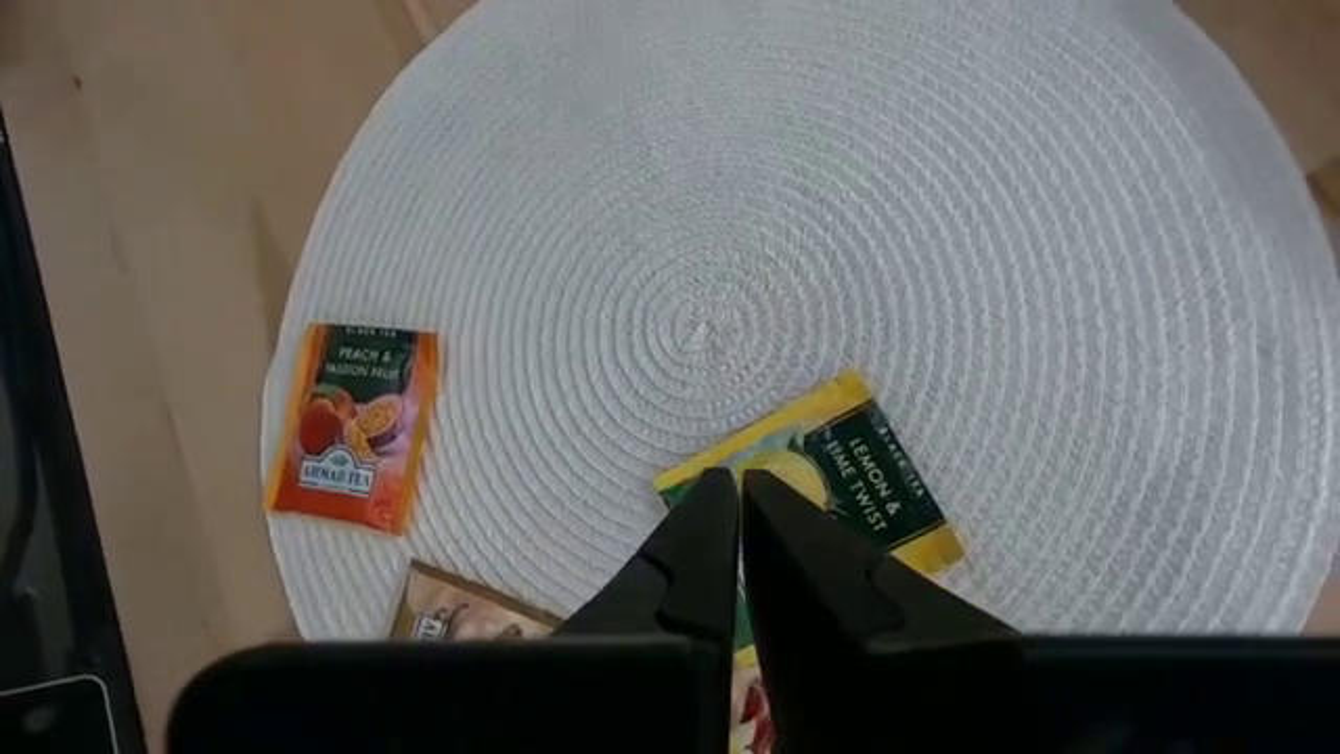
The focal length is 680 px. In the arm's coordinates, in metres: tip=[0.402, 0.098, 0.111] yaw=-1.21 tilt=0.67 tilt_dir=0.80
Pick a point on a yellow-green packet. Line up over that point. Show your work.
Yellow-green packet: pixel (825, 442)
Going straight down, the gripper lands at: (830, 519)
Error right in the image: about 0.000 m
Error up in the image: about 0.023 m
Image right, in the arm's axes = (cos(yaw), sin(yaw)) = (cos(-1.21), sin(-1.21)) = (0.353, -0.936)
Image up, in the arm's axes = (-sin(yaw), cos(yaw)) = (0.936, 0.353)
Move = error right * image right + error up * image up = 0.000 * (0.353, -0.936) + 0.023 * (0.936, 0.353) = (0.022, 0.008) m
Goal = tip + move = (0.402, 0.098) + (0.022, 0.008) = (0.424, 0.106) m
Length of the move = sqrt(0.022^2 + 0.008^2) = 0.023 m
Lined up before moving (within 0.02 m)? 0.023 >= 0.02, so no
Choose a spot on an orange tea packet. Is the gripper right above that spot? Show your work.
Orange tea packet: pixel (365, 375)
Going straight down, the gripper lands at: (830, 519)
Error right in the image: about -0.172 m
Error up in the image: about 0.055 m
Image right, in the arm's axes = (cos(yaw), sin(yaw)) = (cos(-1.21), sin(-1.21)) = (0.353, -0.936)
Image up, in the arm's axes = (-sin(yaw), cos(yaw)) = (0.936, 0.353)
Move = error right * image right + error up * image up = -0.172 * (0.353, -0.936) + 0.055 * (0.936, 0.353) = (-0.009, 0.180) m
Goal = tip + move = (0.402, 0.098) + (-0.009, 0.180) = (0.393, 0.278) m
Length of the move = sqrt((-0.009)^2 + 0.180^2) = 0.180 m
Lined up (within 0.02 m)? 0.180 >= 0.02, so no
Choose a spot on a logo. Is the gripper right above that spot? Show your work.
Logo: pixel (331, 472)
Going straight down, the gripper lands at: (830, 519)
Error right in the image: about -0.182 m
Error up in the image: about 0.019 m
Image right, in the arm's axes = (cos(yaw), sin(yaw)) = (cos(-1.21), sin(-1.21)) = (0.353, -0.936)
Image up, in the arm's axes = (-sin(yaw), cos(yaw)) = (0.936, 0.353)
Move = error right * image right + error up * image up = -0.182 * (0.353, -0.936) + 0.019 * (0.936, 0.353) = (-0.046, 0.177) m
Goal = tip + move = (0.402, 0.098) + (-0.046, 0.177) = (0.356, 0.275) m
Length of the move = sqrt((-0.046)^2 + 0.177^2) = 0.183 m
Lined up (within 0.02 m)? 0.183 >= 0.02, so no
